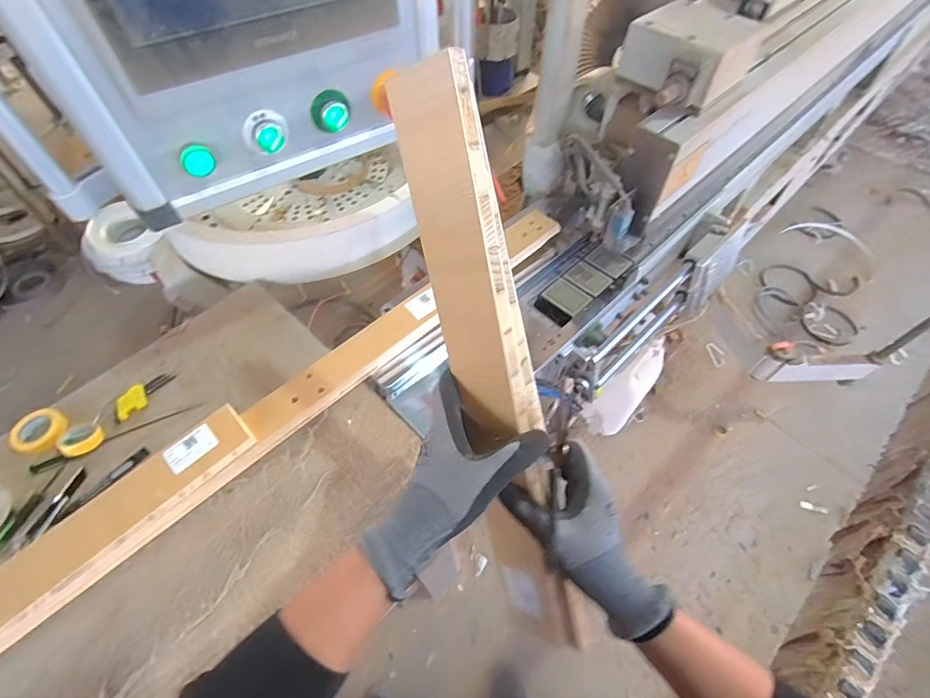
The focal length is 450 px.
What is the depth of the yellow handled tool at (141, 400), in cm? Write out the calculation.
Edge pixels: (115, 420), (175, 375)
Real size across the line of sight ≈ 11.9 cm
Size in the image = √((175 - 115)² + (420 - 375)²) = 75 px
Depth = focal length × real size / size in the image = 450 × 11.9 / 75 = 71.4 cm
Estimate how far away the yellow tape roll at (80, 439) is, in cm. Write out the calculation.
Edge pixels: (56, 447), (104, 432)
Real size across the line of sight ≈ 7.4 cm
Size in the image = √((104 - 56)² + (447 - 432)²) = 50 px
Depth = focal length × real size / size in the image = 450 × 7.4 / 50 = 66.6 cm
